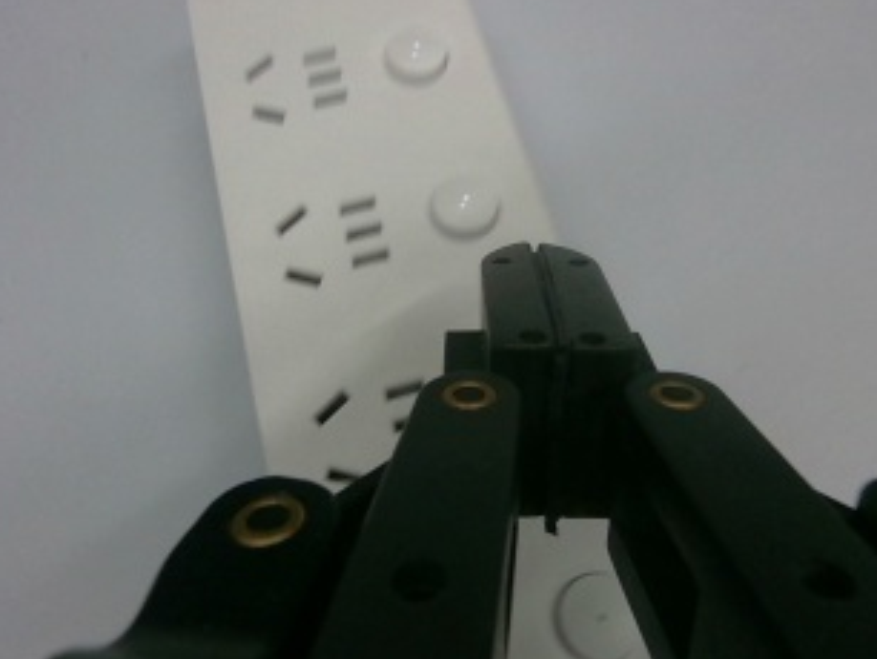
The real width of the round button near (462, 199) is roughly 14 mm.
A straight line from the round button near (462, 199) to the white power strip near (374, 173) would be 21 mm long.
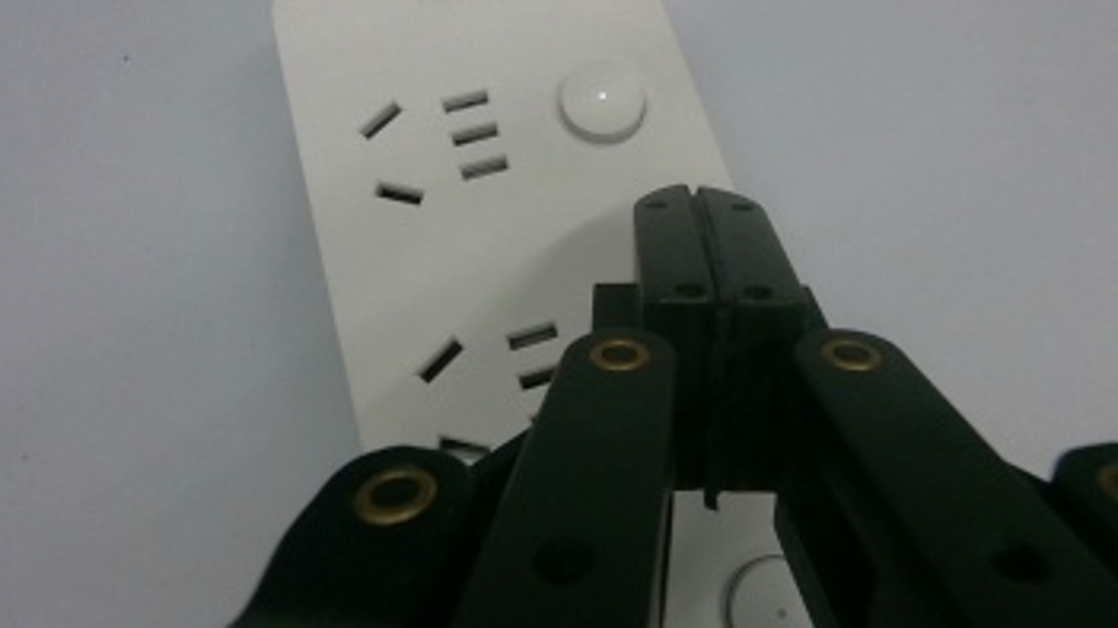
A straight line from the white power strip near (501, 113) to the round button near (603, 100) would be 17 mm long.
